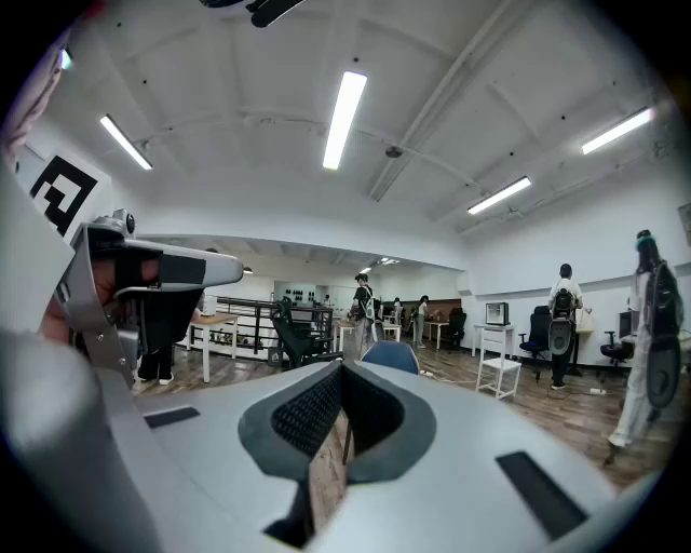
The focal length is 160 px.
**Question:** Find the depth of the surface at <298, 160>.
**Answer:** The surface at <298, 160> sits about 2403 mm away.

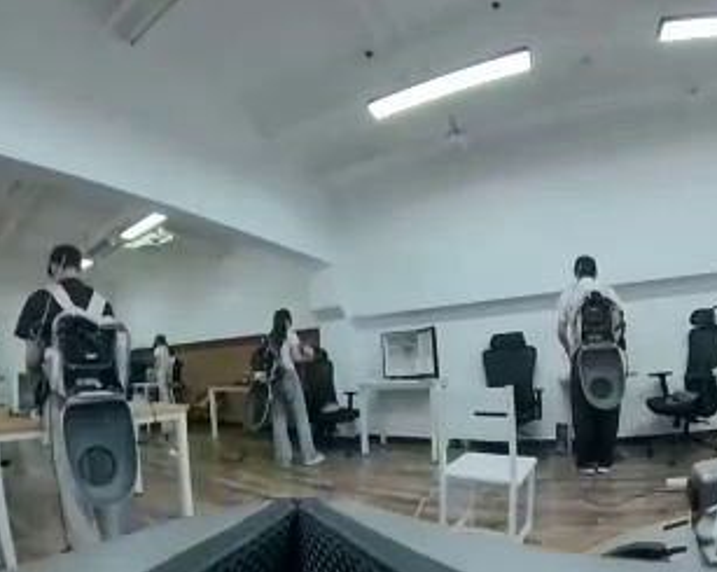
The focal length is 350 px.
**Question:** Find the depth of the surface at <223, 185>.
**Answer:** The surface at <223, 185> sits about 2617 mm away.

